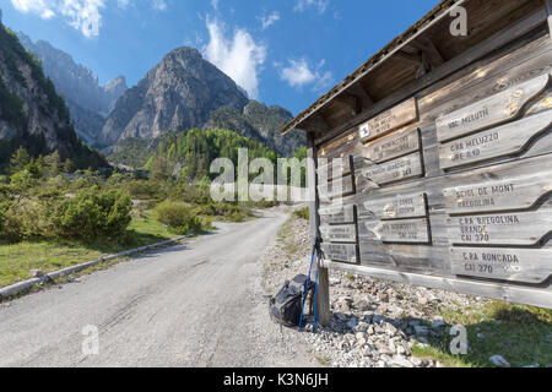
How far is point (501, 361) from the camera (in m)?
3.505
